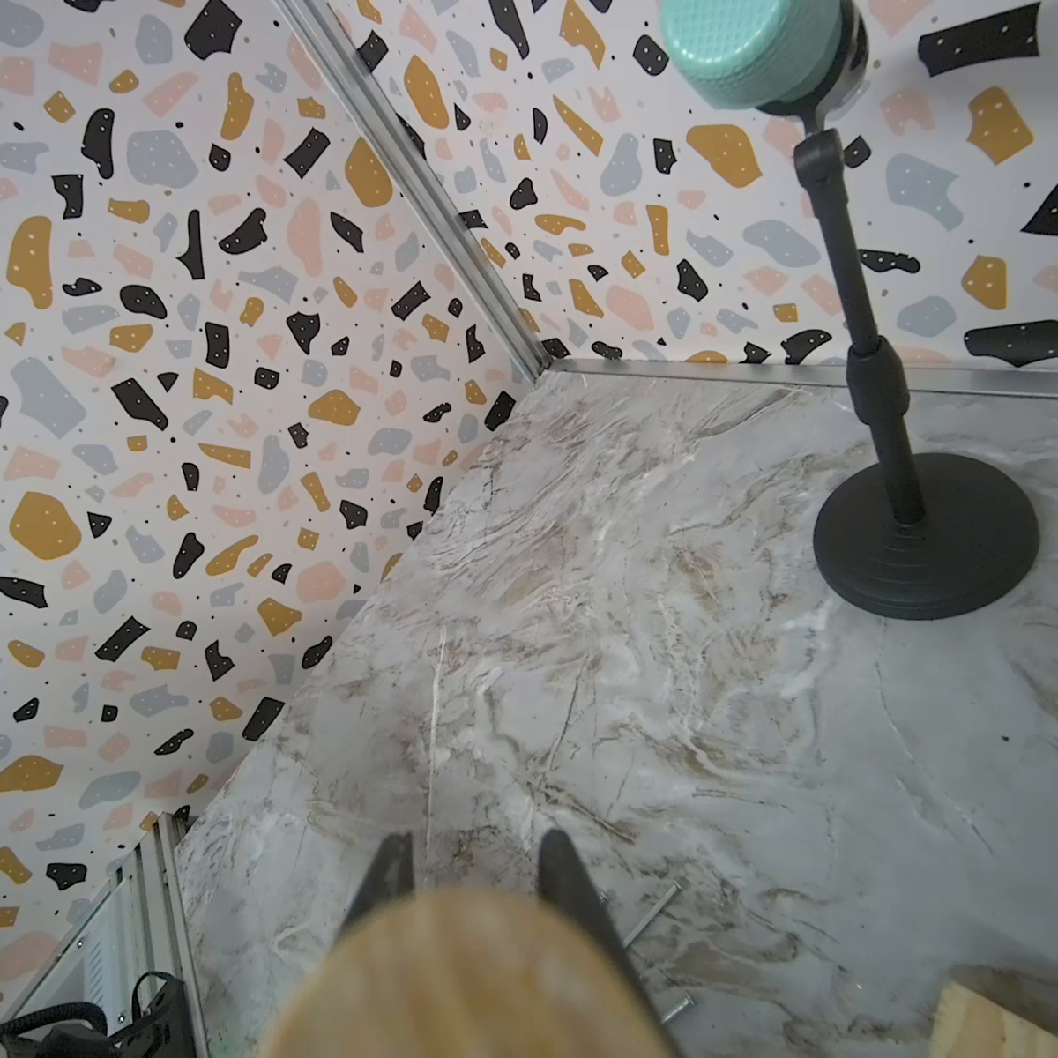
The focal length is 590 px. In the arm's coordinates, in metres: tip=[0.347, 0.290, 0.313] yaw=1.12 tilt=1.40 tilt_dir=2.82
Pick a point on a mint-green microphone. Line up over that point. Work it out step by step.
Mint-green microphone: at (926, 534)
Spot straight below the gripper: below the image
Error right in the image ≈ 0.149 m
Error up in the image ≈ 0.242 m
Image right, in the arm's axes = (cos(yaw), sin(yaw)) = (cos(1.12), sin(1.12)) = (0.436, 0.900)
Image up, in the arm's axes = (-sin(yaw), cos(yaw)) = (-0.900, 0.436)
Move = error right × image right + error up × image up = 0.149 × (0.436, 0.900) + 0.242 × (-0.900, 0.436) = (-0.153, 0.240) m
New position = tip + move = (0.347, 0.290) + (-0.153, 0.240) = (0.194, 0.530) m
Distance to move = √((-0.153)² + 0.240²) = 0.285 m
Lined up before moving (within 0.02 m)? 0.285 ≥ 0.02, so no
